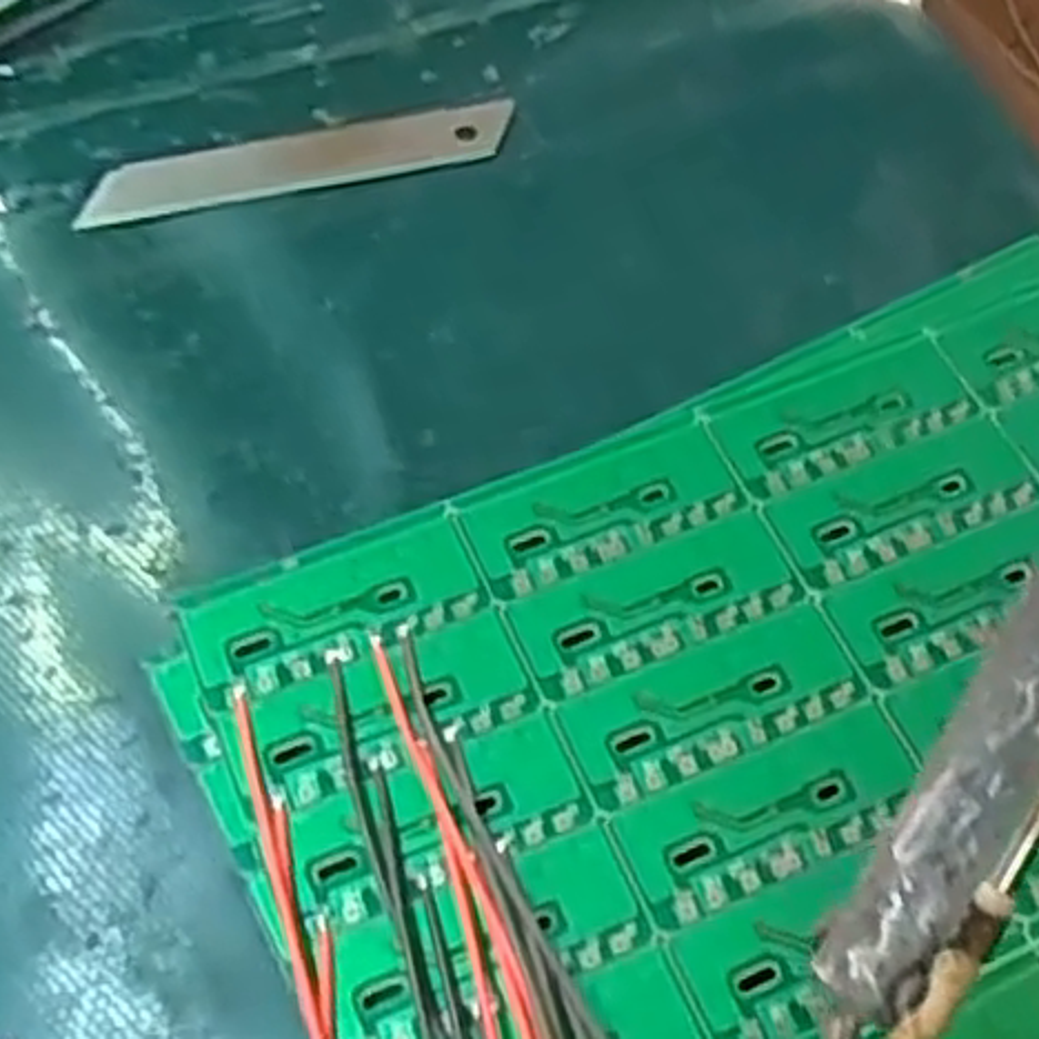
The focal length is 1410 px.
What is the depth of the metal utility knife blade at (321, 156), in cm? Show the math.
Edges: (86, 201), (509, 125)
Real size ≈ 9.9 cm
Size in pixels = √((509 - 86)² + (201 - 125)²) = 430 px
Depth = focal length · real size / size in pixels = 1410 · 9.9 / 430 = 32.5 cm
